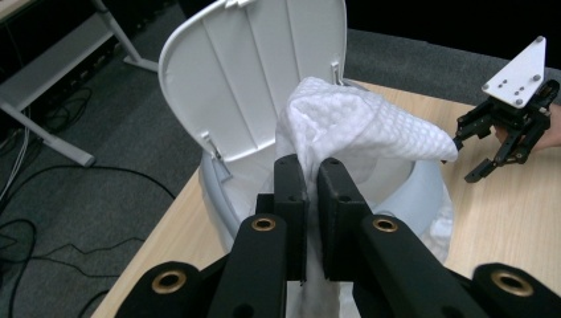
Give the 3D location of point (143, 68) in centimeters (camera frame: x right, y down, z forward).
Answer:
(-96.7, -64.2, 203.5)

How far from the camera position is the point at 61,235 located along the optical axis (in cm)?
138.3

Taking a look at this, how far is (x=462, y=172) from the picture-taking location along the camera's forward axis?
1.585 feet

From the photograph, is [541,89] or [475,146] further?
[475,146]

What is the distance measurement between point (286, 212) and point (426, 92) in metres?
1.55

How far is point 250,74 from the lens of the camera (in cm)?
24.4

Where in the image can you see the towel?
(357, 126)

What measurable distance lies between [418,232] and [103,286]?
54.71 inches

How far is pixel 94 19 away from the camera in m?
1.86

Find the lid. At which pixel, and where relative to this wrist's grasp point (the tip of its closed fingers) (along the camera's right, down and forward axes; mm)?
(253, 73), offset (-33, -79, 132)

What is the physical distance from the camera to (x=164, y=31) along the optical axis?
2277 millimetres

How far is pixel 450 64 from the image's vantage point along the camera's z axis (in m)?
1.47

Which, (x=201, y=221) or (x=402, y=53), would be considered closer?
(x=201, y=221)

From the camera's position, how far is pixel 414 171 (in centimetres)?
23.1

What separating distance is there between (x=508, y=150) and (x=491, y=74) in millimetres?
1315

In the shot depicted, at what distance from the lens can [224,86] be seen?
0.782 ft

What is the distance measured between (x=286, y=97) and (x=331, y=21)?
0.08 m

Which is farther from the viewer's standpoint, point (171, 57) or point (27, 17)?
point (27, 17)

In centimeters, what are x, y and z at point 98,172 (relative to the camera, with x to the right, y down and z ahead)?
(-98.8, 8.0, 155.9)
